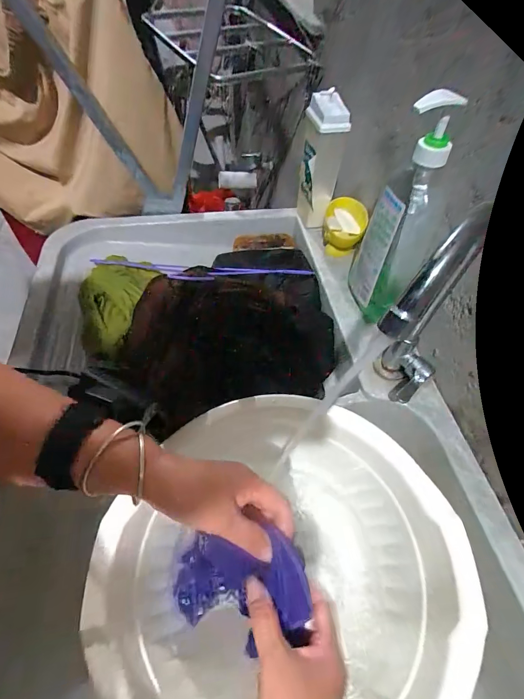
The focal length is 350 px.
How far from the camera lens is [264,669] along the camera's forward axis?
24.3 cm

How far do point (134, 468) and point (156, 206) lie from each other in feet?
1.842

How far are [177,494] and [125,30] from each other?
606mm

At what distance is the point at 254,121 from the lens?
1402mm

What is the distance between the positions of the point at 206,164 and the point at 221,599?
2.174m

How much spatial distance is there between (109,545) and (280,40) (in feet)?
3.320

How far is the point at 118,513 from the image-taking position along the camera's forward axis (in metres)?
0.367

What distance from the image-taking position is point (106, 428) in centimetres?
26.1

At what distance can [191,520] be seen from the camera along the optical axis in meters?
0.263

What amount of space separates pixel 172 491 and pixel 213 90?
179.7 cm

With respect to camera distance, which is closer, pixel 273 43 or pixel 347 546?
pixel 347 546

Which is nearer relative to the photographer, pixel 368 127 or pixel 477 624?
pixel 477 624

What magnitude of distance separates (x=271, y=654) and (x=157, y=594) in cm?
21.6

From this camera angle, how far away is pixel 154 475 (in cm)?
26.4

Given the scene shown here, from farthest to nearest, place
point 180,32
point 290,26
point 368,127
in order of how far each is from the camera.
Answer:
point 290,26 → point 180,32 → point 368,127

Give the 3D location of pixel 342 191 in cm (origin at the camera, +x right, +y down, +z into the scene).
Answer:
(14.2, -27.6, 61.6)

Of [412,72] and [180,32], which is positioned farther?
[180,32]

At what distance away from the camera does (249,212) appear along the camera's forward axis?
2.211ft

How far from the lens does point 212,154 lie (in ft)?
6.546

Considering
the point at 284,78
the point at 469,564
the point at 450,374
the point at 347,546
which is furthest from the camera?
the point at 284,78

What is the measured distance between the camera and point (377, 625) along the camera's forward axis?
0.411 metres

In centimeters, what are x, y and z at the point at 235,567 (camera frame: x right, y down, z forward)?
(-3.4, 27.9, 45.0)

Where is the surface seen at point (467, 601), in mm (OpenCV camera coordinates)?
(198, 243, 338)
